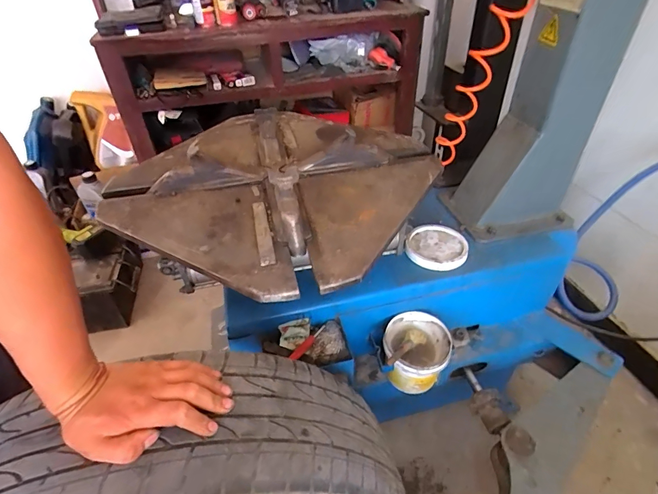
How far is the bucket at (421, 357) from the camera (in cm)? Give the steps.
Opposite edges: (417, 311), (417, 394)
Actual span: about 16.2 cm
Span in the image = 394 - 311 = 83 px
Focal length: about 390 px
Depth = focal length * actual span / span in the image = 390 * 16.2 / 83 = 76.1 cm
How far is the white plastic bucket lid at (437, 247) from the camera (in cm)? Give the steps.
Opposite edges: (404, 247), (469, 247)
Actual span: about 13.3 cm
Span in the image = 469 - 404 = 65 px
Depth = focal length * actual span / span in the image = 390 * 13.3 / 65 = 79.8 cm
